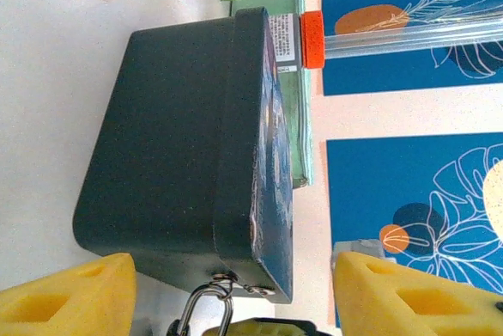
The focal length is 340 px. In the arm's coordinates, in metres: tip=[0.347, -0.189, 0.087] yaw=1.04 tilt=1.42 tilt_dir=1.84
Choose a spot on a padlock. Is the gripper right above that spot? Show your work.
Padlock: pixel (179, 335)
Spot straight below the gripper: (19, 270)
Gap right in the image ≈ 0.094 m
Gap up in the image ≈ -0.034 m
Image right, in the arm's axes = (cos(yaw), sin(yaw)) = (cos(1.04), sin(1.04)) = (0.506, 0.862)
Image up, in the arm's axes = (-sin(yaw), cos(yaw)) = (-0.862, 0.506)
Move = gap right × image right + gap up × image up = 0.094 × (0.506, 0.862) + (-0.034) × (-0.862, 0.506) = (0.077, 0.064) m
New position = tip + move = (0.347, -0.189) + (0.077, 0.064) = (0.424, -0.125) m
Distance to move = √(0.077² + 0.064²) = 0.100 m
Lined up (within 0.02 m)? 0.100 ≥ 0.02, so no
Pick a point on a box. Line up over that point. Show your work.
Box: pixel (185, 136)
Spot straight below the gripper: (19, 270)
Gap right in the image ≈ 0.027 m
Gap up in the image ≈ 0.052 m
Image right, in the arm's axes = (cos(yaw), sin(yaw)) = (cos(1.04), sin(1.04)) = (0.506, 0.862)
Image up, in the arm's axes = (-sin(yaw), cos(yaw)) = (-0.862, 0.506)
Move = gap right × image right + gap up × image up = 0.027 × (0.506, 0.862) + 0.052 × (-0.862, 0.506) = (-0.031, 0.050) m
New position = tip + move = (0.347, -0.189) + (-0.031, 0.050) = (0.316, -0.139) m
Distance to move = √((-0.031)² + 0.050²) = 0.059 m
Already lined up (within 0.02 m)? 0.059 ≥ 0.02, so no
